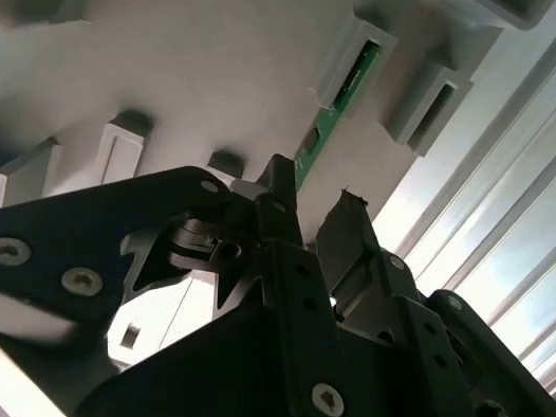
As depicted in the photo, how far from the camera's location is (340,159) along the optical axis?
0.204 meters

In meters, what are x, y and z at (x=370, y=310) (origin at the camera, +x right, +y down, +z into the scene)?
(0.025, 0.027, 0.111)

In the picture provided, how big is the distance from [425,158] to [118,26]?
0.503 feet

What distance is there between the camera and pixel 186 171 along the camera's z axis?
0.382 feet

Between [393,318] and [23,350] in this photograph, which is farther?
[393,318]

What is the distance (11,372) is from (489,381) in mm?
99

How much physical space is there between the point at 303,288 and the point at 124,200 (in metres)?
0.045

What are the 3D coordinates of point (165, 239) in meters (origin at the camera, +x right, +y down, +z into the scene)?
(-0.028, 0.008, 0.105)

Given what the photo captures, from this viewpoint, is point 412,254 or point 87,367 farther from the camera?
point 412,254

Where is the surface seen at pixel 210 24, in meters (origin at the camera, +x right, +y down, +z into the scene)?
(-0.028, -0.077, 0.177)

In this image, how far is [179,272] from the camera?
4.18 inches

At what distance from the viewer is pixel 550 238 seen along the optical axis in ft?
0.754

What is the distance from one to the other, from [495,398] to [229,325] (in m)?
0.065

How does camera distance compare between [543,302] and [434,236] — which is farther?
[543,302]

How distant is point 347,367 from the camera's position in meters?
0.073

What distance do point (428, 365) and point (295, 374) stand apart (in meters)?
0.031

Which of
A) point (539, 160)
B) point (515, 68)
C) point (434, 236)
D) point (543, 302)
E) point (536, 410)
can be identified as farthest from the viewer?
point (543, 302)

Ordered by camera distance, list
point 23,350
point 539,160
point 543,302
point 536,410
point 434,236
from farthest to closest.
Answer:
point 543,302, point 434,236, point 539,160, point 536,410, point 23,350

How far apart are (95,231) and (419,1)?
0.514ft

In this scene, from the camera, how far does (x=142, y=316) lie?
0.874ft

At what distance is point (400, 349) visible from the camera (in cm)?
8.8

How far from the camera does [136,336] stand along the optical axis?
27.5 cm

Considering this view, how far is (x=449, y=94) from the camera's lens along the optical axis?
0.168m
